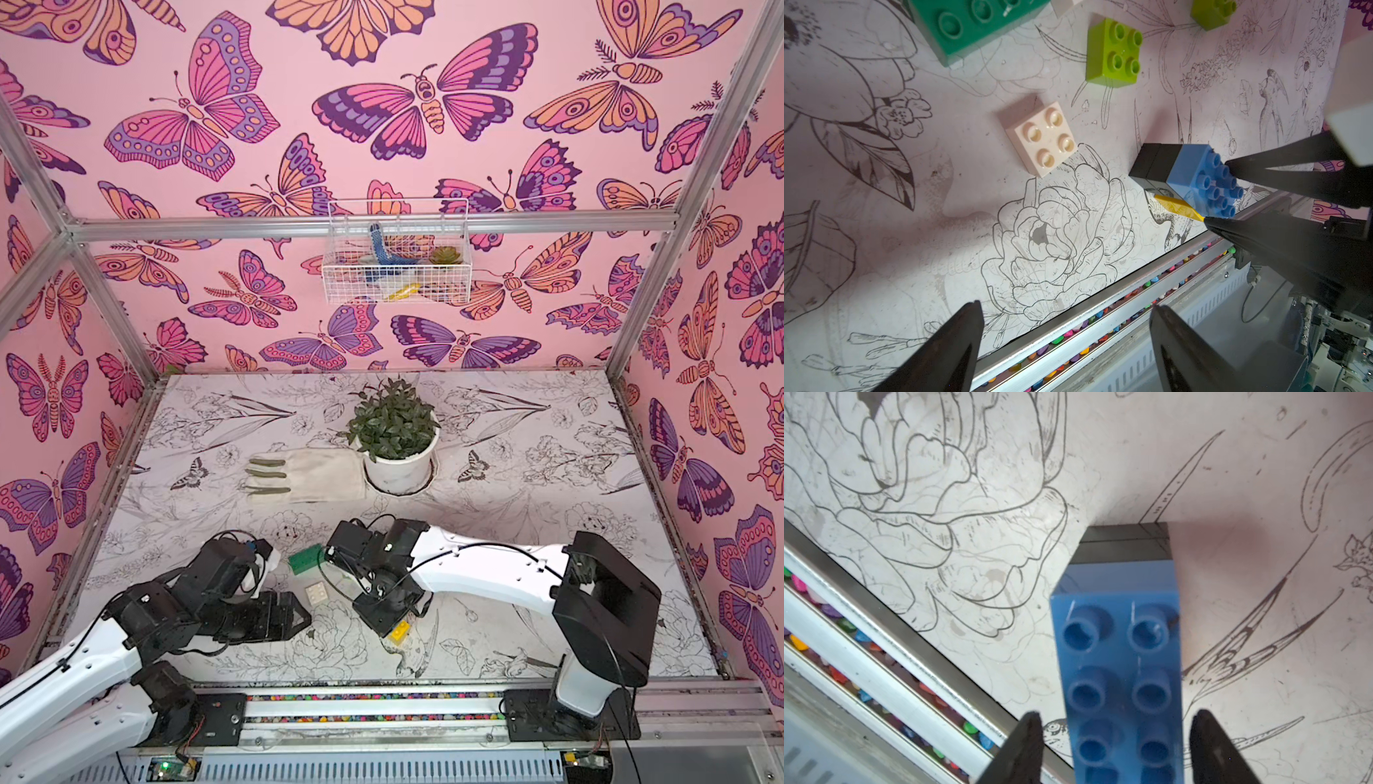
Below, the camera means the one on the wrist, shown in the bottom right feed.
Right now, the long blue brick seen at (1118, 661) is 2.7 centimetres from the gripper tips.
